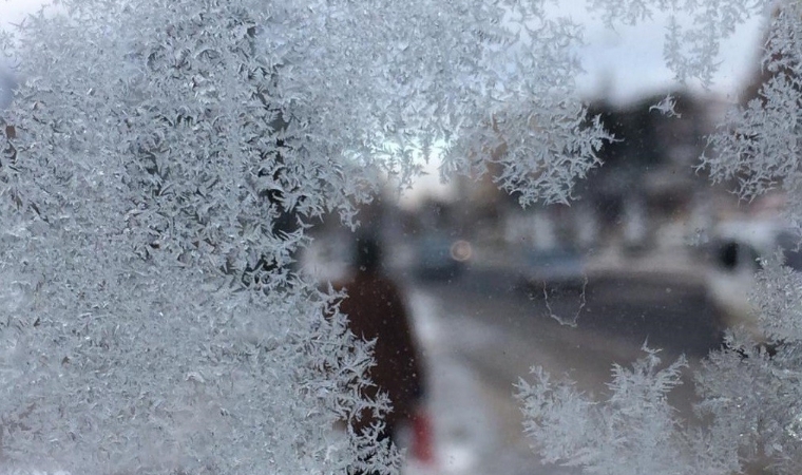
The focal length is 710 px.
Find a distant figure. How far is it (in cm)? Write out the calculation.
Location: (388, 334)
Endpoints: (361, 236), (397, 441)
Size in pixels = sqrt((397 - 361)**2 + (441 - 236)**2) = 208 px
Physical size ~ 105.0 cm
Distance = focal length * physical size / size in pixels = 710 * 105.0 / 208 = 358.4 cm
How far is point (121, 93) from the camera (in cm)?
342.9
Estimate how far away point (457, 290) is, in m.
3.556
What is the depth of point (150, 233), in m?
3.492
